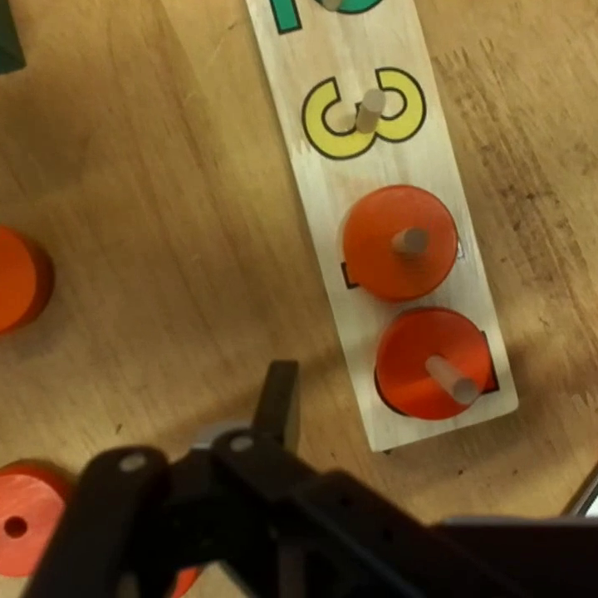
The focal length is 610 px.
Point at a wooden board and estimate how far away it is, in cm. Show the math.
Position in the image: (388, 149)
Endpoints: (308, 228), (462, 186)
Size in the image = √((462 - 308)² + (228 - 186)²) = 160 px
True size ≈ 5.5 cm
Depth = focal length · true size / size in the image = 610 · 5.5 / 160 = 21.0 cm
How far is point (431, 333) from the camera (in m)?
0.196
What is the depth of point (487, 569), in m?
0.076
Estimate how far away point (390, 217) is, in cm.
19.4
